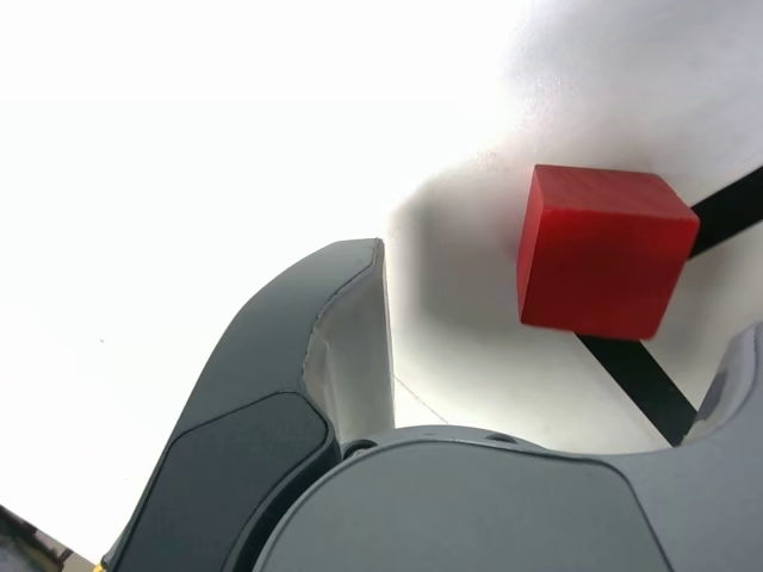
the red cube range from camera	4.8 inches.
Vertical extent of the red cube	1.9 inches.
